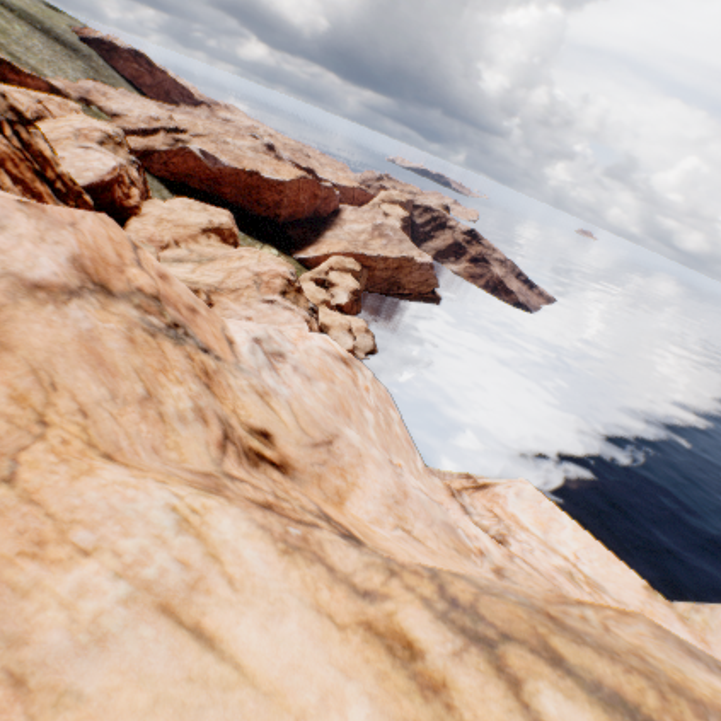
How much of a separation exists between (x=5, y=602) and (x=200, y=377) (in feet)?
16.4

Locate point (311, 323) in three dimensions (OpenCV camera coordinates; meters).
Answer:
(-4.56, -3.62, 49.21)

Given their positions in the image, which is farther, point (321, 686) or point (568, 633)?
point (568, 633)

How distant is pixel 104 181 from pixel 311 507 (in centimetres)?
5011

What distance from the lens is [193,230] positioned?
185 ft

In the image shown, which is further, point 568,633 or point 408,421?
point 408,421

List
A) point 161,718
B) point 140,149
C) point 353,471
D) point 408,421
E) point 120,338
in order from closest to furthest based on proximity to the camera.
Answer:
point 161,718, point 120,338, point 353,471, point 408,421, point 140,149

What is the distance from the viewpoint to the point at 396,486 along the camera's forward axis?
1157 cm

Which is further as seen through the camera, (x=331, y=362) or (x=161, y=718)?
(x=331, y=362)

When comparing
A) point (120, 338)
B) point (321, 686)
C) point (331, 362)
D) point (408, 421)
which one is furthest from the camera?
point (408, 421)

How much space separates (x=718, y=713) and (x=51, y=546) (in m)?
6.38

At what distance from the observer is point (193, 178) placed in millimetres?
73004

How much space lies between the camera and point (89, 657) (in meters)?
4.26

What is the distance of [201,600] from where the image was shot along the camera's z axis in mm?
5177

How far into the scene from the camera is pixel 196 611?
5.06 m

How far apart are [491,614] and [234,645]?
2.88 metres

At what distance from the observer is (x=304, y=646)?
534 cm

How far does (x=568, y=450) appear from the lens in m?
65.0

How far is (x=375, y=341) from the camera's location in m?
69.7

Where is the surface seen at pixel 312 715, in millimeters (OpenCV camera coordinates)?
(-401, 2824, 4818)

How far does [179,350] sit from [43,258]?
8.17 feet

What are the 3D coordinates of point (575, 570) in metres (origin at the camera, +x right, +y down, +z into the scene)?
(5.41, 5.19, 14.83)

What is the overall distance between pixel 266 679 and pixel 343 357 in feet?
39.3
